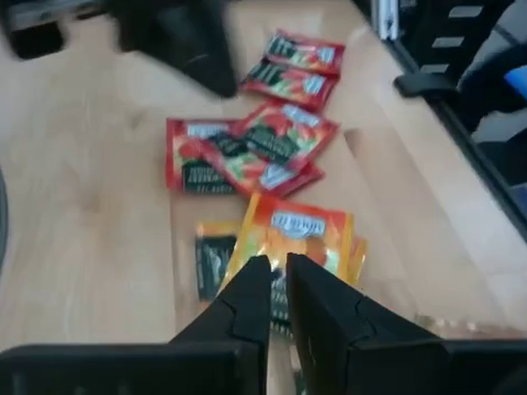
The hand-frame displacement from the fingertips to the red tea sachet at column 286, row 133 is 1 inch right, 0 inches up and 7 inches forward.
